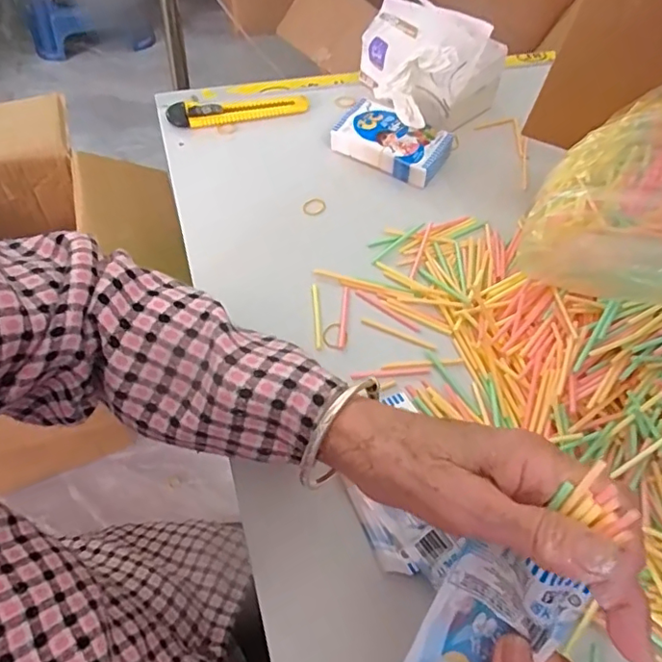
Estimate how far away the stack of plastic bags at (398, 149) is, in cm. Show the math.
Edge pixels: (339, 120), (443, 164)
Physical span across the view ≈ 11.4 cm
Span in the image = √((443 - 339)² + (164 - 120)²) = 113 px
Focal length ≈ 560 px
Depth = focal length · physical span / span in the image = 560 · 11.4 / 113 = 56.5 cm
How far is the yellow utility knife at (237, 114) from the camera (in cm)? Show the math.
Edge pixels: (166, 116), (309, 108)
Physical span across the view ≈ 15.3 cm
Span in the image = √((309 - 166)² + (116 - 108)²) = 143 px
Depth = focal length · physical span / span in the image = 560 · 15.3 / 143 = 59.9 cm
